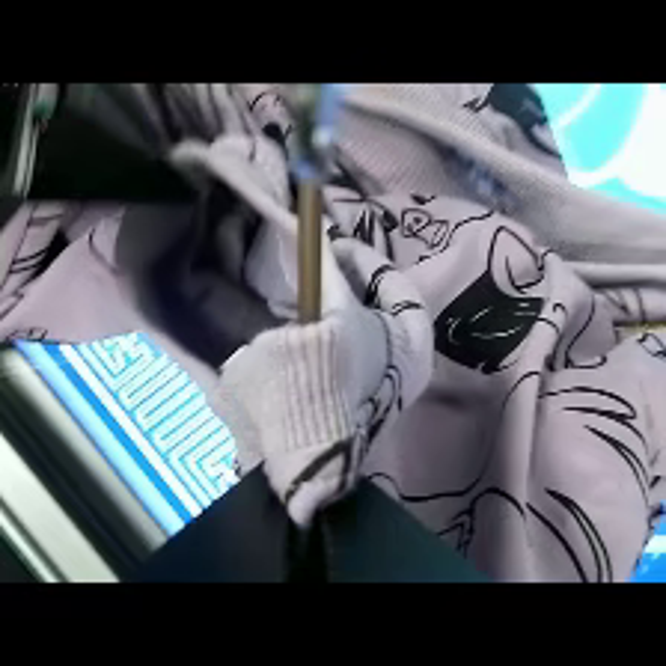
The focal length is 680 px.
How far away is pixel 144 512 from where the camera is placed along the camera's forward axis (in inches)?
17.66

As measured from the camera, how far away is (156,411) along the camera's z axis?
1.446ft

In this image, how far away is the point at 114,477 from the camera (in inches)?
17.66

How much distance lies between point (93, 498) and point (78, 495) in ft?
0.03

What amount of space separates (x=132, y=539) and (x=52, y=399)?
0.11 meters

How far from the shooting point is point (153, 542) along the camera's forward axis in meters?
0.45

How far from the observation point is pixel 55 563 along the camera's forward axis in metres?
0.46

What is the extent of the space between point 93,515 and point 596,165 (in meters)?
0.38

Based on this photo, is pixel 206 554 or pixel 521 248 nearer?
pixel 206 554

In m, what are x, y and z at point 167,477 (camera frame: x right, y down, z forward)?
(-0.079, 0.070, 0.444)

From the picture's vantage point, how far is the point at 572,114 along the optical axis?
0.39 m

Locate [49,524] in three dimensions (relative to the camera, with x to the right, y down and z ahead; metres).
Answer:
(-0.160, 0.103, 0.454)

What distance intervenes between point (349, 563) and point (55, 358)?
35.6cm

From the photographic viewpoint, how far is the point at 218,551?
13.0 centimetres

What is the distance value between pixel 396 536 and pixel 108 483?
34.6cm

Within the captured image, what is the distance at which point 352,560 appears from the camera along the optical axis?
0.13 metres

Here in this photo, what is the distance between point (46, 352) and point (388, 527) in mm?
355

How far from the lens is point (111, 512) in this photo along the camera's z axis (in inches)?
17.75

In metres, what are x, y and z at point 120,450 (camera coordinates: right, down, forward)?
(-0.111, 0.053, 0.447)
